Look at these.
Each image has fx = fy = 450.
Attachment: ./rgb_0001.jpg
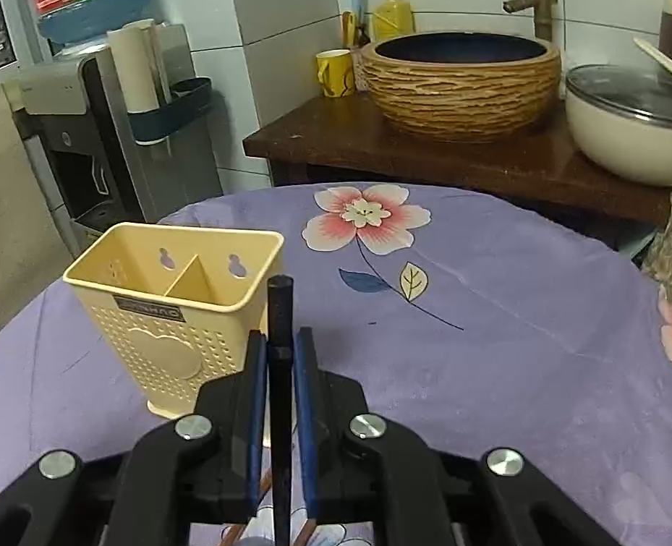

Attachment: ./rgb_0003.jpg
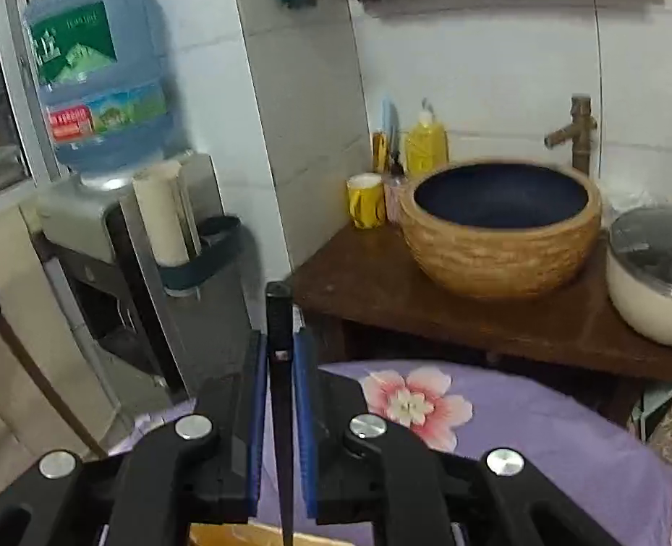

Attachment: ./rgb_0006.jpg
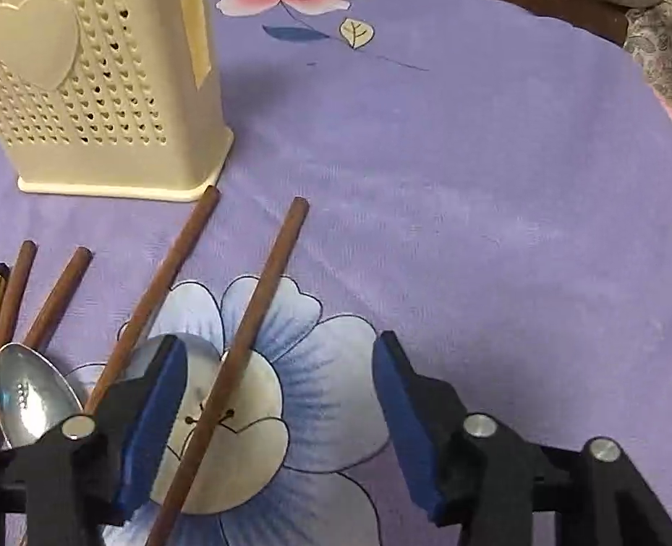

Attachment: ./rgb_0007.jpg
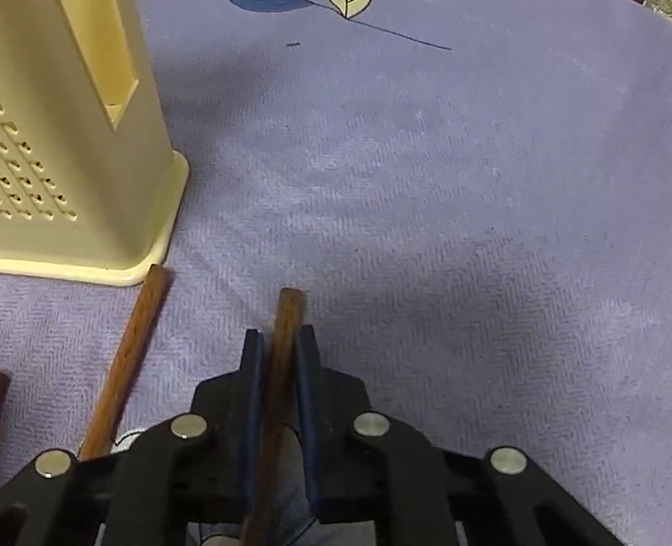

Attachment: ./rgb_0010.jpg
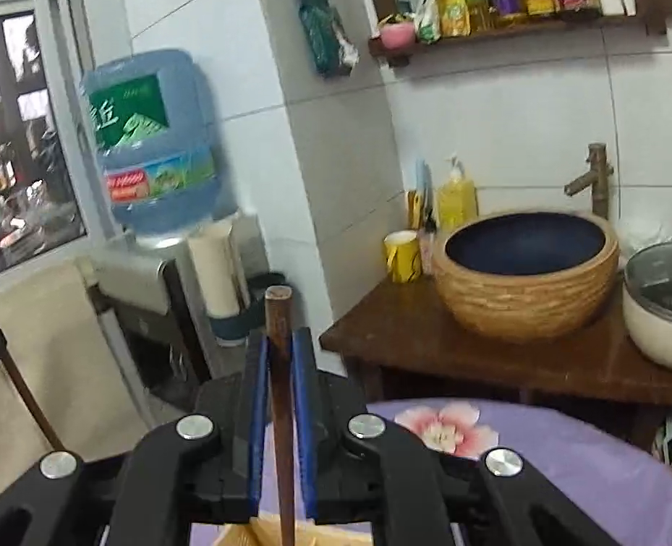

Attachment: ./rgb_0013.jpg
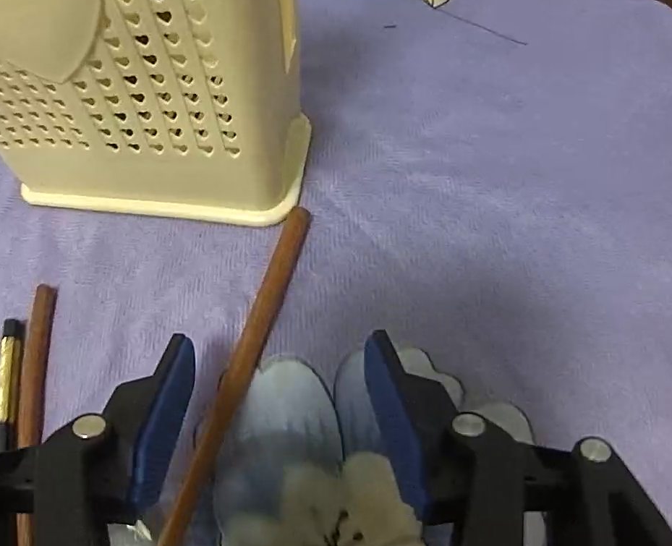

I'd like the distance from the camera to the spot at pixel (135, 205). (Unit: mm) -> 163 mm
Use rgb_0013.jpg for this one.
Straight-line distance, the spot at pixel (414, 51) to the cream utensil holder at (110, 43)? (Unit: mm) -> 171 mm
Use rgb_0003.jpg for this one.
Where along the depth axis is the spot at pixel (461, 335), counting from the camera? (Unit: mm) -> 699 mm
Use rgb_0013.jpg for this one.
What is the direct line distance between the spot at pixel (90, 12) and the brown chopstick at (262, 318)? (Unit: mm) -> 105 mm
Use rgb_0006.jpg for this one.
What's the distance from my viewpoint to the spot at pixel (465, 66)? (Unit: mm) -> 296 mm
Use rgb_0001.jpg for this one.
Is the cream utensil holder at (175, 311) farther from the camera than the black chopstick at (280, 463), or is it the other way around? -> The cream utensil holder
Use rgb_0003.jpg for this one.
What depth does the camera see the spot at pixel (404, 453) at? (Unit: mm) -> 75 mm
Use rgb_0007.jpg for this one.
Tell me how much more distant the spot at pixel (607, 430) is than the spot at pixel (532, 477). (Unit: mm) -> 43 mm
